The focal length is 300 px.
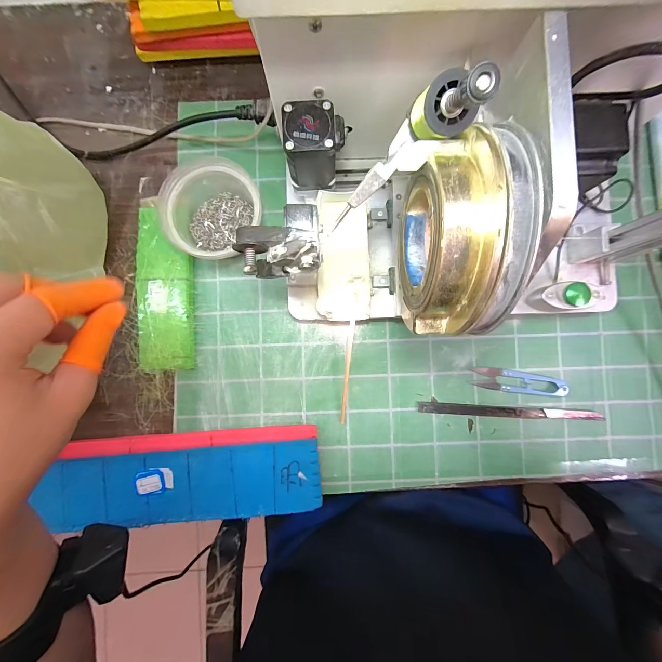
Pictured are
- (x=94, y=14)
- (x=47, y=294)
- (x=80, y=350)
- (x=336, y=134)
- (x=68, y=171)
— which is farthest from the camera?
(x=94, y=14)

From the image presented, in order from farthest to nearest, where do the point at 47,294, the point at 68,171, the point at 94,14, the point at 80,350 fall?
the point at 94,14 > the point at 68,171 > the point at 80,350 > the point at 47,294

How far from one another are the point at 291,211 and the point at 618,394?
15.71 inches

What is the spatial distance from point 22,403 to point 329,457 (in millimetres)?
259

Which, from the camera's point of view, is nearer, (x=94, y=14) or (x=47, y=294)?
(x=47, y=294)

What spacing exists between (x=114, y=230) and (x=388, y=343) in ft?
1.136

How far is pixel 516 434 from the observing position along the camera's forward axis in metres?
0.330

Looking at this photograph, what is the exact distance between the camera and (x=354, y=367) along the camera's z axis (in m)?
0.336

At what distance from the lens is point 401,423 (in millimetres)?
333

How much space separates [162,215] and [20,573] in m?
0.292

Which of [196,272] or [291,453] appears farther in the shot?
[196,272]

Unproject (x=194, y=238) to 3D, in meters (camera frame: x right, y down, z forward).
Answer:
(-0.148, -0.100, 0.324)

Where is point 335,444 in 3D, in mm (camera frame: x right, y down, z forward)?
(6, 127, 332)

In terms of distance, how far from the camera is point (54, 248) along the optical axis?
281 millimetres

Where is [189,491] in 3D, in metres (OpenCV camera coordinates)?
(-0.146, 0.166, 0.309)

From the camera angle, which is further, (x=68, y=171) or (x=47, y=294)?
(x=68, y=171)

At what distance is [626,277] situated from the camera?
0.347 meters

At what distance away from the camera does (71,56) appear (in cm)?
36.6

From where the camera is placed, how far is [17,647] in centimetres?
19.1

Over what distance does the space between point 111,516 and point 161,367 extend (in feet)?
0.530

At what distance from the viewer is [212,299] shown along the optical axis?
0.343 meters

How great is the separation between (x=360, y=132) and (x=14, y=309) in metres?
0.296

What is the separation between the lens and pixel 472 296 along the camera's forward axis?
0.165 m
